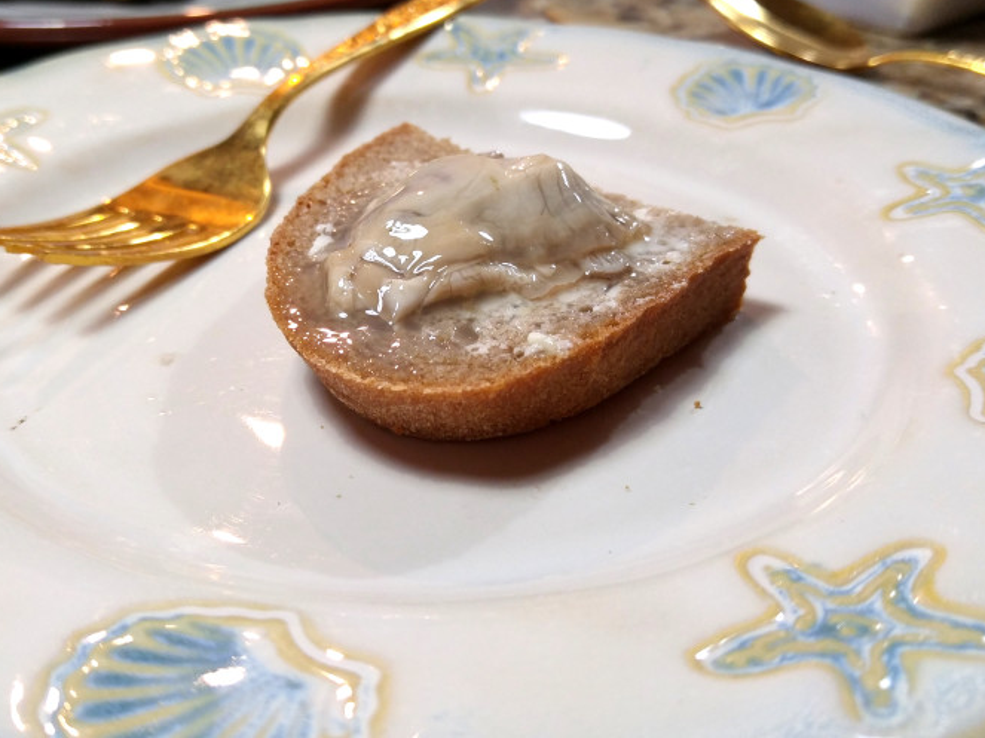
Operator: Is the fork handle located at (387, 33) in excess of 80 cm from the lens? Reply YES or NO.
Robot: NO
Operator: Is the slice of bread located at (498, 330) farther from the camera than the gold fork located at (222, 170)? Reply YES or NO.
Robot: NO
Operator: So how far away from us is point (433, 311) in this picture (cm)? Round it. Leave out the unit.
Robot: 26
